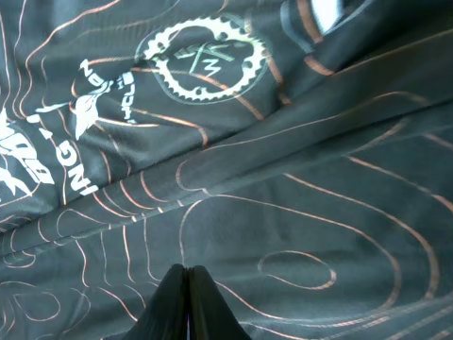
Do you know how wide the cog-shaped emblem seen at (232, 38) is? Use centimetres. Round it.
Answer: Approximately 4 centimetres.
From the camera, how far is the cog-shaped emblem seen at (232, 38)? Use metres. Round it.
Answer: Approximately 0.10 metres.
